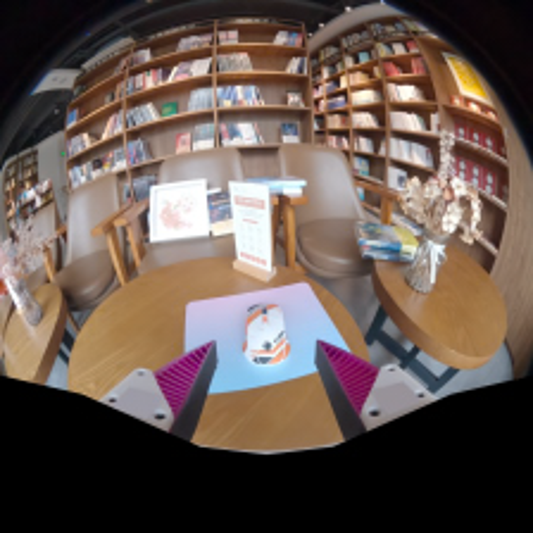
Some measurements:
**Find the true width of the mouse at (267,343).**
57 millimeters

